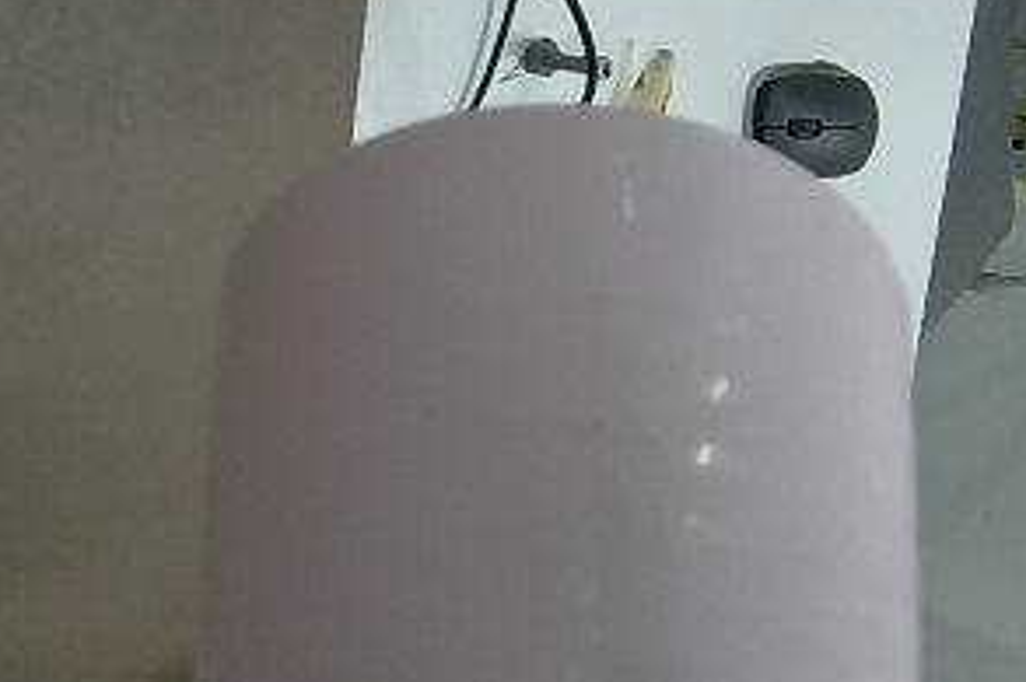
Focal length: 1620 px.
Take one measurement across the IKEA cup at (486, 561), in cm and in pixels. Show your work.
True size ≈ 6.6 cm
Edge pixels: (208, 561), (915, 561)
Size in the image = 915 - 208 = 707 px
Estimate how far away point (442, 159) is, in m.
0.150
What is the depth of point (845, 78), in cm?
91.9
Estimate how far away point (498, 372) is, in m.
0.138
